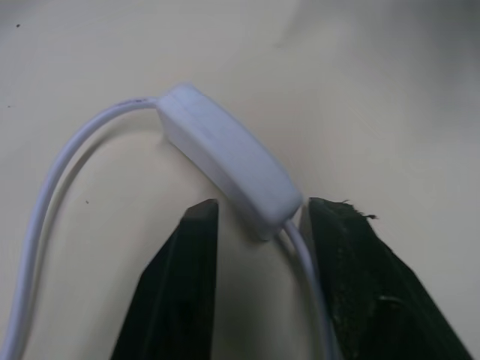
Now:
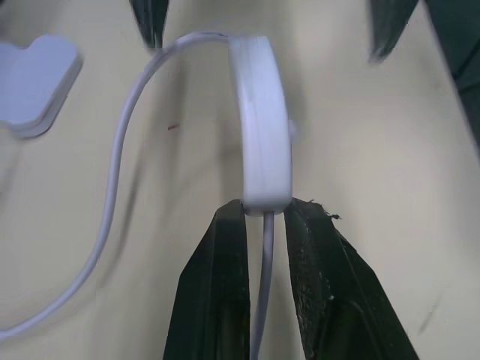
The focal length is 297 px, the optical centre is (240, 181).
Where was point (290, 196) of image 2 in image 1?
moved
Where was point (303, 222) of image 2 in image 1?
on the gripper
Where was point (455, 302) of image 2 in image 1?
out of view
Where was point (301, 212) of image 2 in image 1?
on the gripper
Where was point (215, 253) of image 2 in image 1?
on the gripper
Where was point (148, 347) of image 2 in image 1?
out of view
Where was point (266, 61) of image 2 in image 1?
moved
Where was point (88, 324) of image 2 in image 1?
out of view
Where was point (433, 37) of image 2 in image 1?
out of view
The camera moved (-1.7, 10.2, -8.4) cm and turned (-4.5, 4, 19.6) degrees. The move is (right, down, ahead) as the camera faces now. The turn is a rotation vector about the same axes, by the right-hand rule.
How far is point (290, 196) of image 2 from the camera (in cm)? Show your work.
In image 1: it moved, so can't triangulate
Depth by eye ~ 7.7 cm
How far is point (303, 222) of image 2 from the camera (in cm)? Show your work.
In image 1: it moves with the camera, so can't triangulate
Depth by eye ~ 7.7 cm
